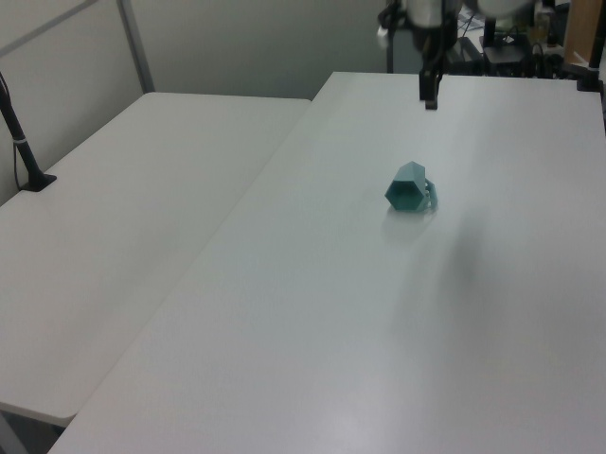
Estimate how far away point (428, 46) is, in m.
0.960
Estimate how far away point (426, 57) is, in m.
0.979
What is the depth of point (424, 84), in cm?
98.6
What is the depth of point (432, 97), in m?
1.001
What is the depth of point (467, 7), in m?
0.817
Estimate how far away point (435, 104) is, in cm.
104.6
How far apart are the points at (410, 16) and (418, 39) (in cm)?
4.4
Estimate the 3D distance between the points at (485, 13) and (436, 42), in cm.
15.2
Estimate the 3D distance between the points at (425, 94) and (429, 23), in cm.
12.9
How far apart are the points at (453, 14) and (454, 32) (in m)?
0.044
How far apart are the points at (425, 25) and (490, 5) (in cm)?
15.2
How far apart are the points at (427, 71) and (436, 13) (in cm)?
9.9
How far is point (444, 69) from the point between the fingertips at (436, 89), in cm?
4.5
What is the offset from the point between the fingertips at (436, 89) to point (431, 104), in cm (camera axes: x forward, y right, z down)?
-4.1, -2.0, 3.7
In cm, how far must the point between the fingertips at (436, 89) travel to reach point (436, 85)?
7.4
